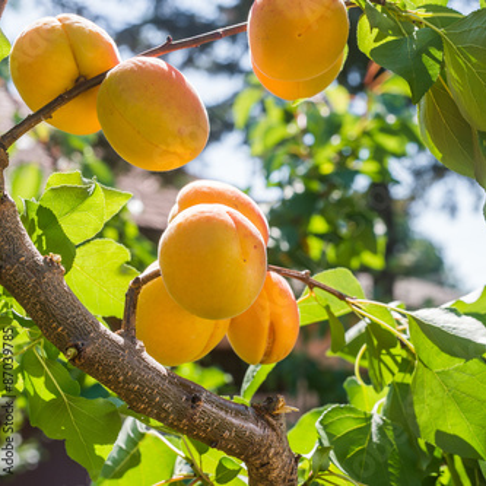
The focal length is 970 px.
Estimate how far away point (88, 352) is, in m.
0.347
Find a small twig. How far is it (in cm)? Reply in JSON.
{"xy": [97, 79], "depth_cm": 37.2}
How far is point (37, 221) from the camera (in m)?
0.410
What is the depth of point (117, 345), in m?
0.353
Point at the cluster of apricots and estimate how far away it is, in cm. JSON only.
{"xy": [120, 99], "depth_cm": 35.5}
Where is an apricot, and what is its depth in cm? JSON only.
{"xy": [62, 67], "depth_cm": 37.0}
